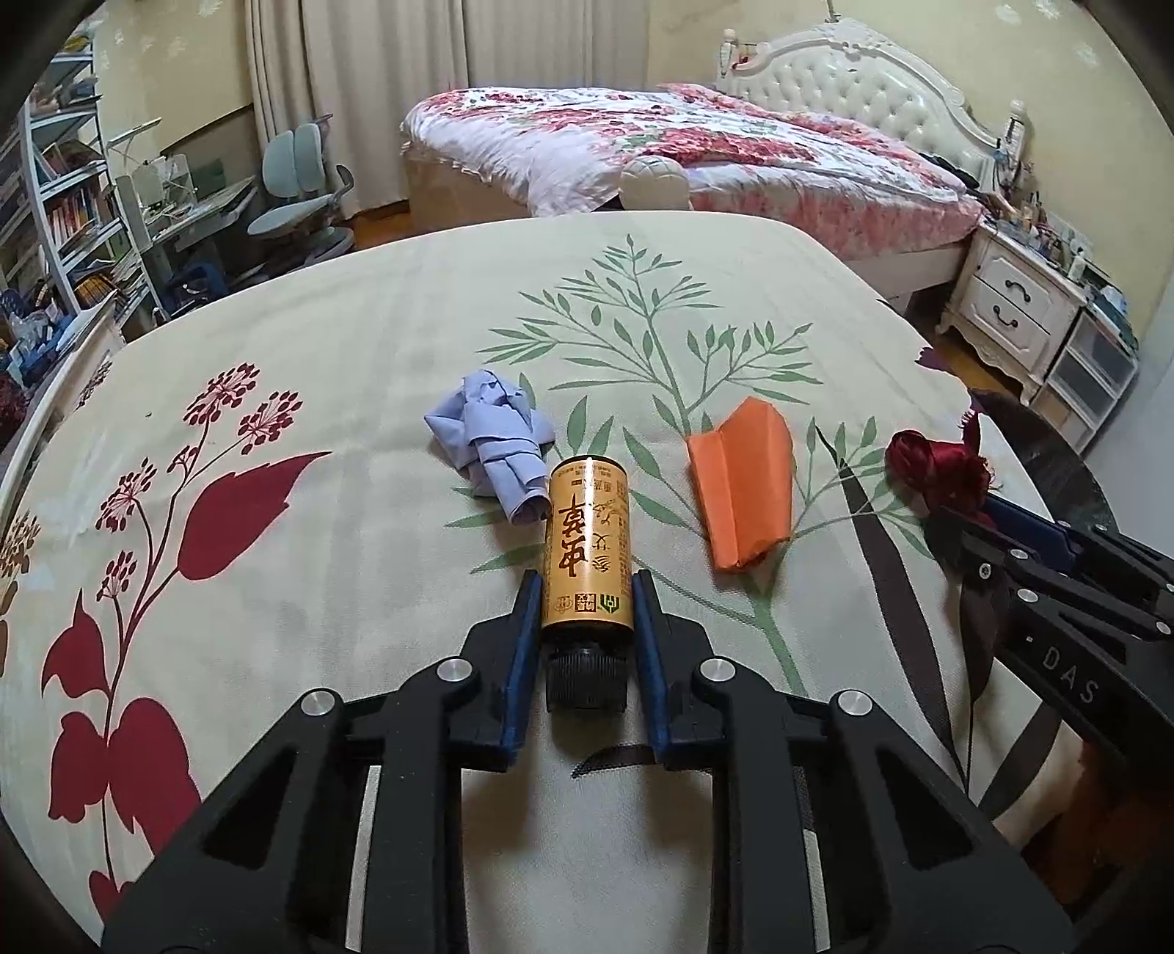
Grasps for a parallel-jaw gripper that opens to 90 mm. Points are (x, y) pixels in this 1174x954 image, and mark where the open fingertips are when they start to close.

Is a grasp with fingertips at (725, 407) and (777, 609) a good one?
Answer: Yes

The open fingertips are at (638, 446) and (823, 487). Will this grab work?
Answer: Yes

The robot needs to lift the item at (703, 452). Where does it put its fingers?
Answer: [[720, 402], [776, 617]]

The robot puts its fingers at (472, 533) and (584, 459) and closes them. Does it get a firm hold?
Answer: Yes

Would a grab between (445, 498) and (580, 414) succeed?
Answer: Yes

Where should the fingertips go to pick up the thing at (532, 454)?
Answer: [[437, 399], [585, 536]]

